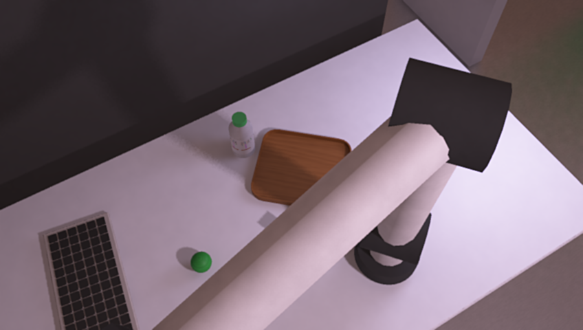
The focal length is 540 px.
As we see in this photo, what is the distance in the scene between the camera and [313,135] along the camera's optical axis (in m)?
1.186

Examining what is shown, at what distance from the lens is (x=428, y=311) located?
39.32 inches

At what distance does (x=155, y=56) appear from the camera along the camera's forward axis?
119.5 cm

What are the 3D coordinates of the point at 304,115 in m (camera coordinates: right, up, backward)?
(0.029, 0.113, -1.232)

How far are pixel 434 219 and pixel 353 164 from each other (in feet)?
2.060

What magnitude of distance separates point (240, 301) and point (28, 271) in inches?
28.43

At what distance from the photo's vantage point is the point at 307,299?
1012mm

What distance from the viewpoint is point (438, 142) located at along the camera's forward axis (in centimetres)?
51.8

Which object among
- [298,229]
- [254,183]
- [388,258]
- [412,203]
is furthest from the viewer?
[254,183]

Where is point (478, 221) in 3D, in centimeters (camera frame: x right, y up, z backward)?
(37.6, -11.3, -109.3)

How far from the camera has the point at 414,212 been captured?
74.3cm

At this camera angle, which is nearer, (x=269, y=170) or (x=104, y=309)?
(x=104, y=309)

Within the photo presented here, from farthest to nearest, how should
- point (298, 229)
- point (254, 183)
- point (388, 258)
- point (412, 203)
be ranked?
1. point (254, 183)
2. point (388, 258)
3. point (412, 203)
4. point (298, 229)

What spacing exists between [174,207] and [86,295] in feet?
0.770

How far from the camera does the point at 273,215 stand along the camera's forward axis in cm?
110.2

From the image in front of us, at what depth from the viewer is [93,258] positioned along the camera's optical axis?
3.404 ft

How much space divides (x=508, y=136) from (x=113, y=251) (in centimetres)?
86.9

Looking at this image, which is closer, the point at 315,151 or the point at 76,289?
the point at 76,289

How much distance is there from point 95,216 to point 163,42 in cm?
39.8

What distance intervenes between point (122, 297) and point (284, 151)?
0.441 m

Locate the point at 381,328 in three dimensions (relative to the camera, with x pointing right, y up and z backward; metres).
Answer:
(0.164, -0.297, -0.983)

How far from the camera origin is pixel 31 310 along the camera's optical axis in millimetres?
1004

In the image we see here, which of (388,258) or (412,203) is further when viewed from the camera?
(388,258)
